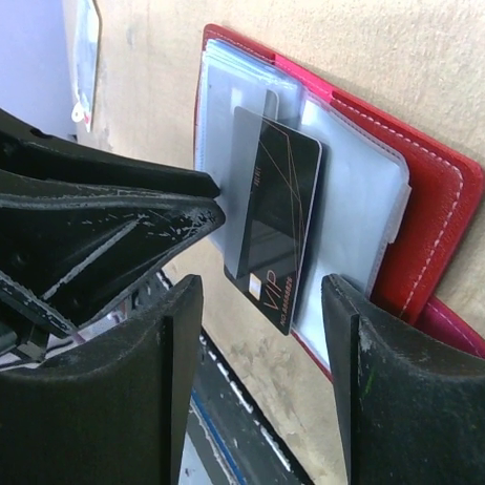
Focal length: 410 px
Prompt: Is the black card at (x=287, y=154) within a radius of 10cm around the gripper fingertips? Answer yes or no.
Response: Yes.

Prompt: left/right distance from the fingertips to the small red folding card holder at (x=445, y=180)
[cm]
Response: 4.6cm right.

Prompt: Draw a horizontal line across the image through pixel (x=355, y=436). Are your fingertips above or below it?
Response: Above.

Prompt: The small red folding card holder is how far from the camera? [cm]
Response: Roughly 10.2cm.

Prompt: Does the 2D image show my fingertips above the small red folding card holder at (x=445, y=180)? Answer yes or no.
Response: No.

